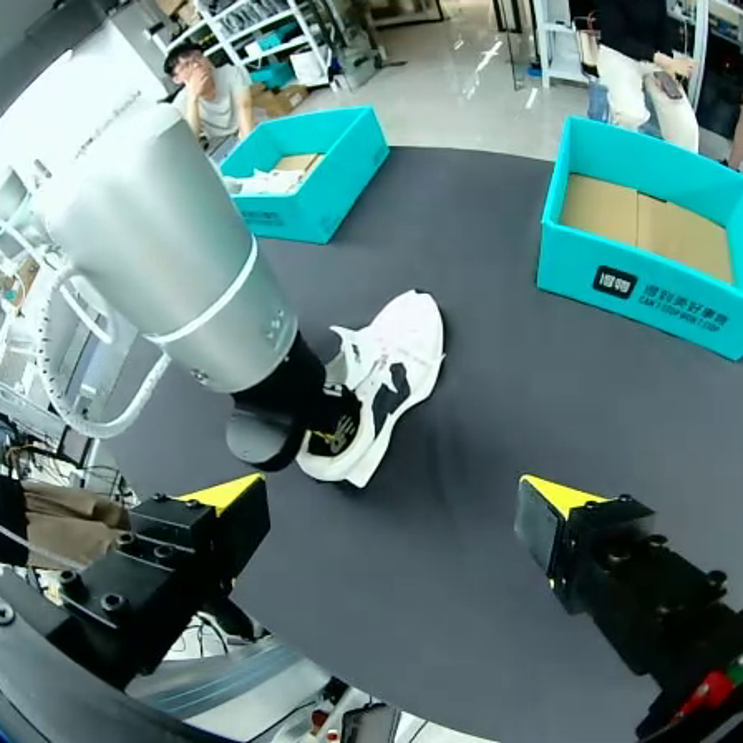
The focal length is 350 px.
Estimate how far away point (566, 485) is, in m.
0.376
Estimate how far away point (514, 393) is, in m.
0.441
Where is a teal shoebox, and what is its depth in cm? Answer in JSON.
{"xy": [347, 138], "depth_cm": 58.3}
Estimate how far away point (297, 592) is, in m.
0.410
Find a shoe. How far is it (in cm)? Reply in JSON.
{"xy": [388, 362], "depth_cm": 45.1}
